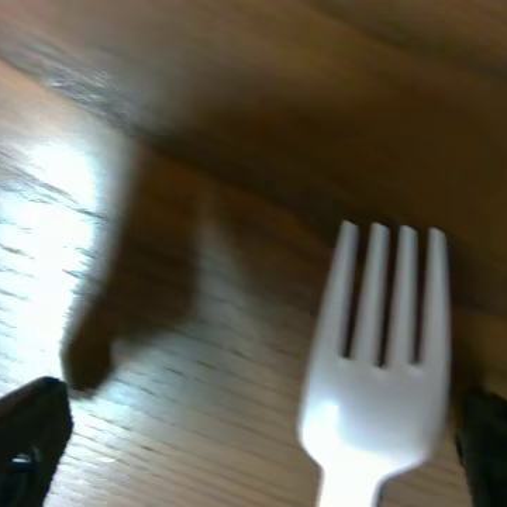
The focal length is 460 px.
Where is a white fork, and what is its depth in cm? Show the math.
Pixel: (372, 409)
Endpoints: (310, 361), (447, 375)
Apparent size = √((447 - 310)² + (375 - 361)²) = 138 px
Physical size ≈ 2.5 cm
Depth = focal length × physical size / apparent size = 460 × 2.5 / 138 = 8.3 cm
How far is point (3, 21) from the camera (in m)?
0.071
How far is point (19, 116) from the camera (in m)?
0.077
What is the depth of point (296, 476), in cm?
10.7
